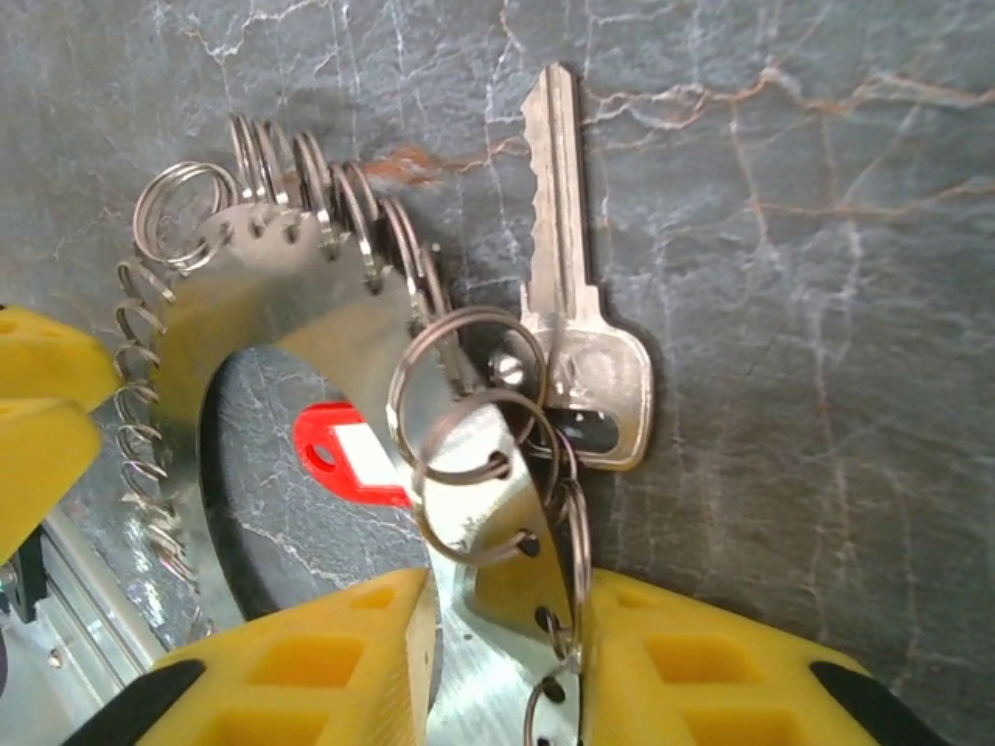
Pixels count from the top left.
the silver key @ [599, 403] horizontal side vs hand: right
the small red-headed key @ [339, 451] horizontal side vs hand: left
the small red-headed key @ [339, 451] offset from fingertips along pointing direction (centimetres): 2.6
